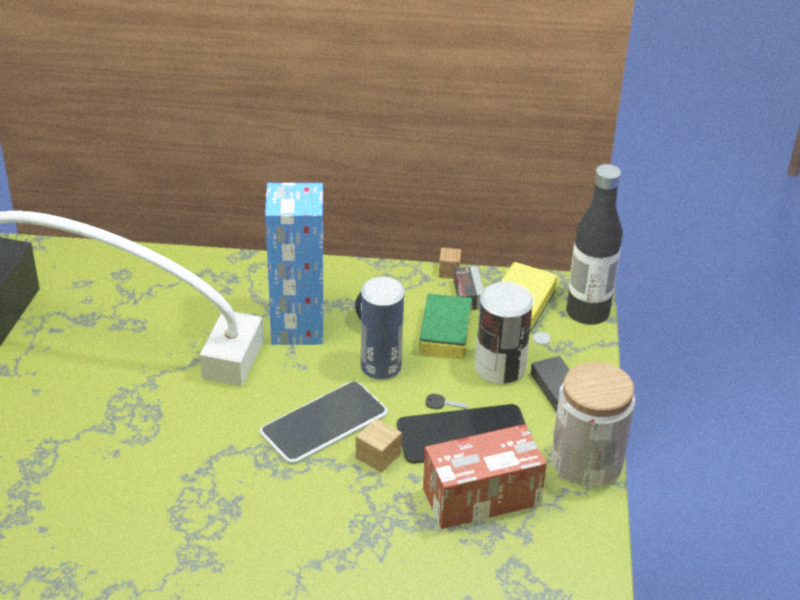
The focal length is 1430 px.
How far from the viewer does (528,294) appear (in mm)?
1778

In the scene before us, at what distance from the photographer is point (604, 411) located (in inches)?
63.65

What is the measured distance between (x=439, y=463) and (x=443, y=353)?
10.33 inches

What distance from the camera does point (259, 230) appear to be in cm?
241.5

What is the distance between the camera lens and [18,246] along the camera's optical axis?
1.884 metres

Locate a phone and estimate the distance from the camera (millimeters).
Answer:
(322, 422), 1758 millimeters

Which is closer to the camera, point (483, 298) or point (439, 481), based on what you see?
point (439, 481)

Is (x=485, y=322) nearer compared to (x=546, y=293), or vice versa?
(x=485, y=322)

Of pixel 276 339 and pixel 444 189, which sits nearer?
pixel 276 339

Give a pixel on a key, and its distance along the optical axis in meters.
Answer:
(440,402), 1.797 meters

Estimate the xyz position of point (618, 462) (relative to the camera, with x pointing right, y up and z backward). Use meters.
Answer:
(0.257, -0.191, -1.684)

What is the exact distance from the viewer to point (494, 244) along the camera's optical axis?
7.861ft

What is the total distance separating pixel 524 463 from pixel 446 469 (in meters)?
0.090

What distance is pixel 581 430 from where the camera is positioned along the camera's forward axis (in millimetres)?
1638

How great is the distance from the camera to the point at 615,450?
166.2 cm

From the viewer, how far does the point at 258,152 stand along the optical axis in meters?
2.312

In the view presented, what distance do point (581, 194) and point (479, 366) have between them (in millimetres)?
585

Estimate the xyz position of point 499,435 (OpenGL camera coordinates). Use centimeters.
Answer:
(11.6, -15.7, -166.0)

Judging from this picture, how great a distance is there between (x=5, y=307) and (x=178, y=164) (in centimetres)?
56.0
